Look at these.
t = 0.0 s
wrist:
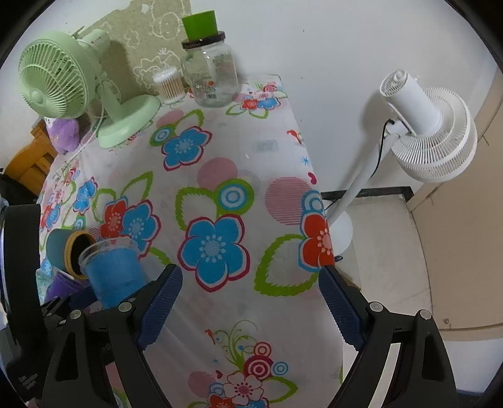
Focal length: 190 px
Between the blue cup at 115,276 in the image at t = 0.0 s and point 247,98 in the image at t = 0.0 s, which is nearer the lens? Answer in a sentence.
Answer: The blue cup at 115,276 in the image at t = 0.0 s is closest.
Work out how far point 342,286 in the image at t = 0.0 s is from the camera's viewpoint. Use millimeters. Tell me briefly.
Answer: Roughly 89 mm from the viewpoint.
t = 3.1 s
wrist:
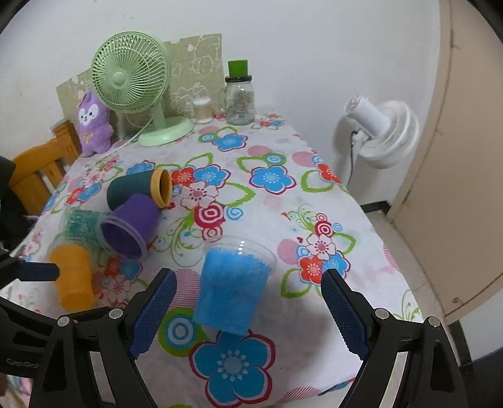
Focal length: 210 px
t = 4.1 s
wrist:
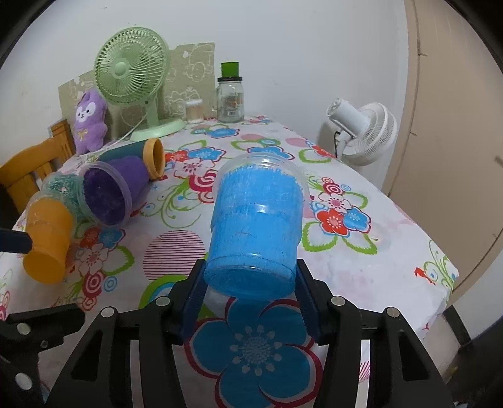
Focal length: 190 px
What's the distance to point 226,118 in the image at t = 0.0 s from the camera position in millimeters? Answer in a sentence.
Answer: I'd estimate 300 mm.
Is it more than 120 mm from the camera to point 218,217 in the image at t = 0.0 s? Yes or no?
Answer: Yes.
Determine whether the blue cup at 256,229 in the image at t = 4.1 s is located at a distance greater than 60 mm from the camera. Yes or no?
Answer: Yes.
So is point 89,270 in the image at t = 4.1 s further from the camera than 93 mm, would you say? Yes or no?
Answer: Yes.
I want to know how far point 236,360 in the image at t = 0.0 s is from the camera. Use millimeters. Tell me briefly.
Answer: Around 152 mm.
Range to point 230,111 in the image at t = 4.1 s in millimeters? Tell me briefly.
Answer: About 492 mm from the camera.
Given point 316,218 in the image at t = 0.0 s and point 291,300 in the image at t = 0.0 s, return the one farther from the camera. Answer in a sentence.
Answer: The more distant is point 316,218 in the image at t = 0.0 s.
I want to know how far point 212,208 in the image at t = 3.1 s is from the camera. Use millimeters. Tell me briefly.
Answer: Approximately 314 mm.
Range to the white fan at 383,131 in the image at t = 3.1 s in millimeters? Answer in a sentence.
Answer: I'd estimate 571 mm.
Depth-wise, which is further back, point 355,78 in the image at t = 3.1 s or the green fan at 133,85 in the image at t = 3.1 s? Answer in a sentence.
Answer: Point 355,78 in the image at t = 3.1 s, it's more distant.
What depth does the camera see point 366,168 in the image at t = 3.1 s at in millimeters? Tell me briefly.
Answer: Looks like 997 mm.
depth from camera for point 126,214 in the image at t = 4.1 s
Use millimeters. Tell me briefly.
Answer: 173 mm or so.
